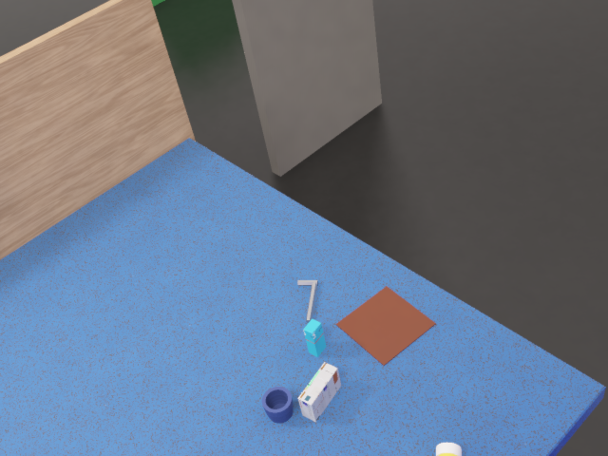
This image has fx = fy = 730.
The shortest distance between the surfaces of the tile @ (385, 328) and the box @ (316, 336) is 3.6 centimeters.
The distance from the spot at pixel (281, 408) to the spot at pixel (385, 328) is 20.0 centimeters.
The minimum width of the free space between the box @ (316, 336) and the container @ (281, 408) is 7.8 centimeters.
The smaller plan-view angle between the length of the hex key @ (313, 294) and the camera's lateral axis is 82°.
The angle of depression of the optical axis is 43°.
